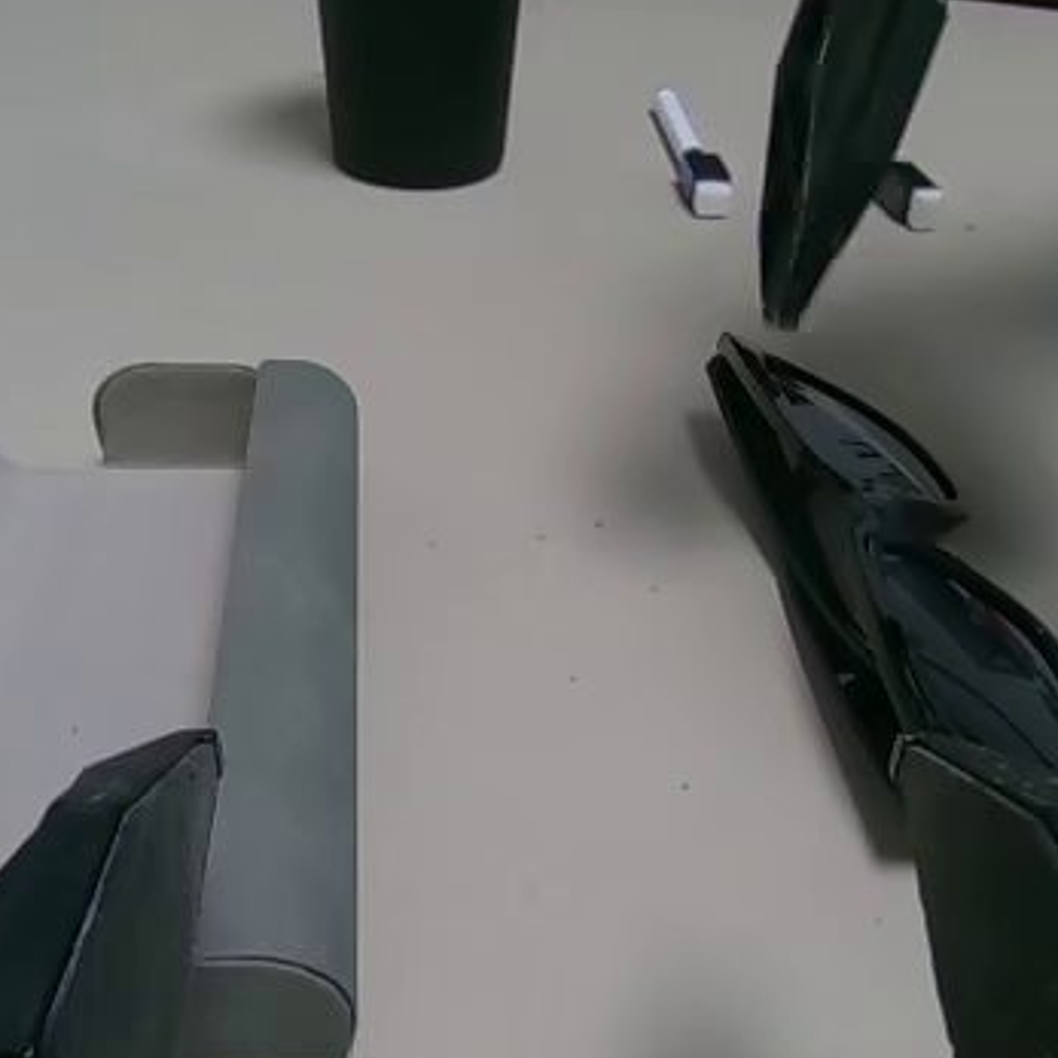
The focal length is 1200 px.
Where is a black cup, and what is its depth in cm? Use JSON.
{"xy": [416, 35], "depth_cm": 36.5}
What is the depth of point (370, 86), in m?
0.38
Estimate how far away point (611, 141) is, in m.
0.44
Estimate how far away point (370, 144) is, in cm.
39.1
